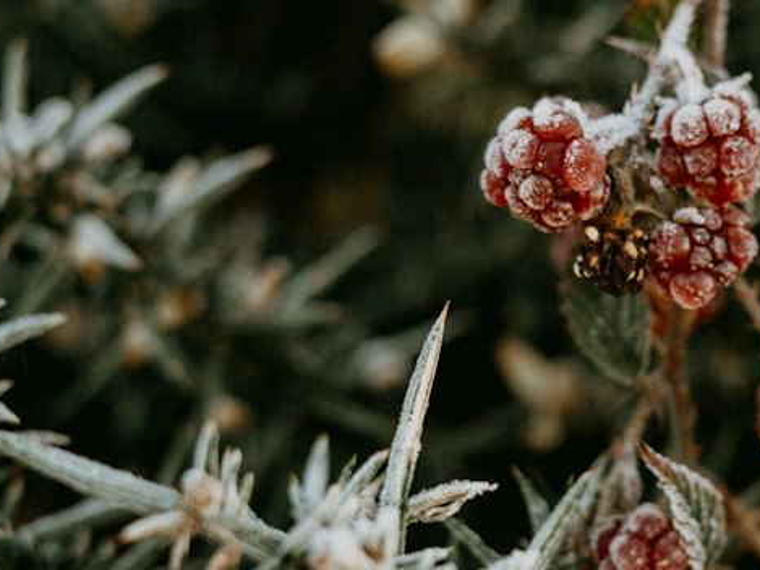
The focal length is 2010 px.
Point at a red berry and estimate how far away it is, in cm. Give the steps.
Pixel: (545, 165)
Edges: (514, 109), (576, 225)
Apparent size = √((576 − 514)² + (225 − 109)²) = 132 px
True size ≈ 1.2 cm
Depth = focal length × true size / apparent size = 2010 × 1.2 / 132 = 18.3 cm
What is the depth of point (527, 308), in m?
0.277
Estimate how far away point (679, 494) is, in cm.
19.6
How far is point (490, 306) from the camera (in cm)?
29.0
